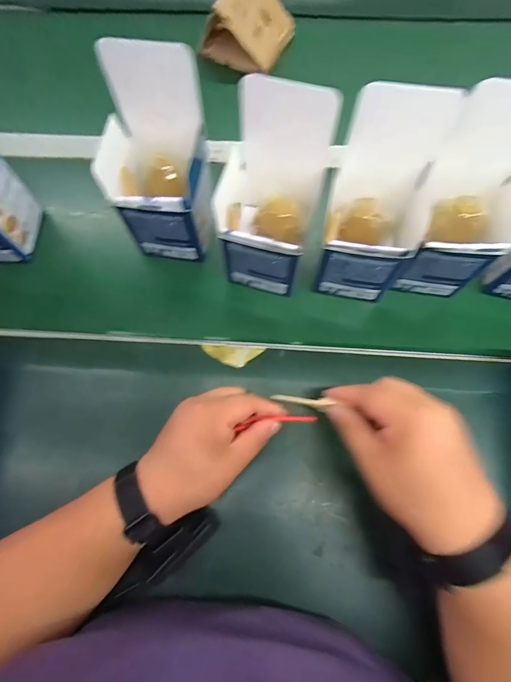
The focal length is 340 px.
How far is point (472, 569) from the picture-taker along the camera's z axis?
21.6cm

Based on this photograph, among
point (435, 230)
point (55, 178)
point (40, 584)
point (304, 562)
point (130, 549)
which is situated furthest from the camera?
point (55, 178)

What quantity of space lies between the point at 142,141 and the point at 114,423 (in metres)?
0.330

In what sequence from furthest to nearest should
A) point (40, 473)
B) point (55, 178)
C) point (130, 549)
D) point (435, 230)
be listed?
1. point (55, 178)
2. point (40, 473)
3. point (435, 230)
4. point (130, 549)

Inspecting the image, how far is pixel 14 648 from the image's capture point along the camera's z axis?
224 mm

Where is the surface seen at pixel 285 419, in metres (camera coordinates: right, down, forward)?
(0.029, 0.075, 0.322)

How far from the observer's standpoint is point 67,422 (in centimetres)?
41.5

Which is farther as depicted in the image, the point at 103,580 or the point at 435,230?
the point at 435,230

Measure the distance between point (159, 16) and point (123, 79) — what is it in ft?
3.437

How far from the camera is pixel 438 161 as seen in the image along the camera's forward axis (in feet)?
1.035

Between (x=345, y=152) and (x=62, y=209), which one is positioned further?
(x=62, y=209)

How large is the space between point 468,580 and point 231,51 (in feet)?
2.240

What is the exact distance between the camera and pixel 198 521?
29.4 cm

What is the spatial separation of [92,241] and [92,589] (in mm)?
468

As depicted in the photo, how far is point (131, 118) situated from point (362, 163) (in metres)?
0.228

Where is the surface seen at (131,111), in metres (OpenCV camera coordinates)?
(-0.119, -0.218, 0.333)

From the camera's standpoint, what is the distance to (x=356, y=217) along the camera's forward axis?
0.344 metres

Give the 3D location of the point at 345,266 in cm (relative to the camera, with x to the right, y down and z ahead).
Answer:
(9.3, -7.6, 35.4)

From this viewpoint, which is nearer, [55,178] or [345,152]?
[345,152]

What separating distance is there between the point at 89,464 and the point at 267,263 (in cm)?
33.5

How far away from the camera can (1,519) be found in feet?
1.228

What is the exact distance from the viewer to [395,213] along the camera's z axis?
35.9cm

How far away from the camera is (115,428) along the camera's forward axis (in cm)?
44.0
